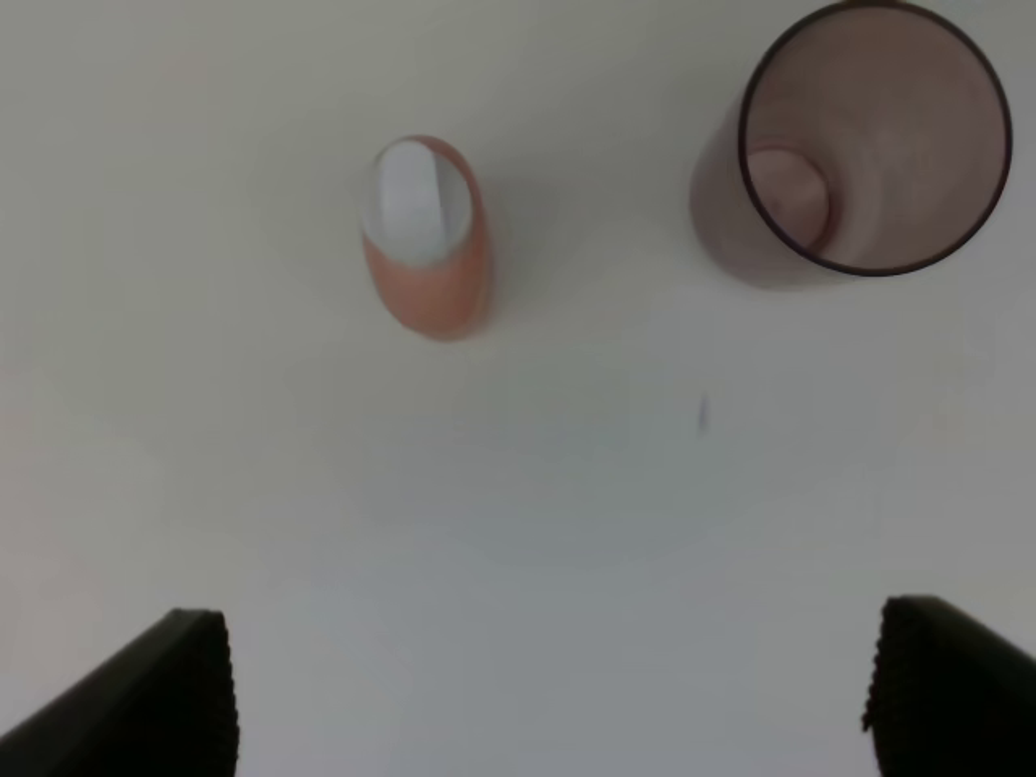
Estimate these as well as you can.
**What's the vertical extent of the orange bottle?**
11.5 cm

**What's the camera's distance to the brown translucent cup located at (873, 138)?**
30.2 cm

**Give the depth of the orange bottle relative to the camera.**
23.9 cm

